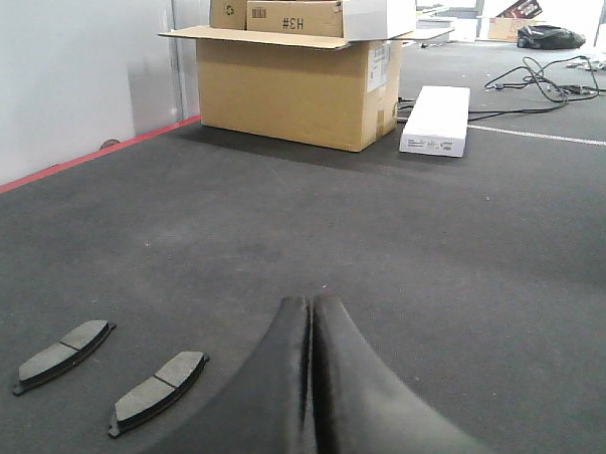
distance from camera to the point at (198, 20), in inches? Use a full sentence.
The distance from the camera to the point at (198, 20) is 55.1 in.

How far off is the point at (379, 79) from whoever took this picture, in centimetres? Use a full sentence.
Measured from the camera, the point at (379, 79) is 112.0 cm away.

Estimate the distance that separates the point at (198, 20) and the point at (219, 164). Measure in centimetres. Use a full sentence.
The Euclidean distance from the point at (198, 20) to the point at (219, 164) measures 57.6 cm.

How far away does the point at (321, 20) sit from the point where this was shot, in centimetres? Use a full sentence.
Measured from the camera, the point at (321, 20) is 107.1 cm away.

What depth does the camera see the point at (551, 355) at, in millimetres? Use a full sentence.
From where the picture was taken, the point at (551, 355) is about 533 mm away.

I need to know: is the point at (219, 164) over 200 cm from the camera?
No.

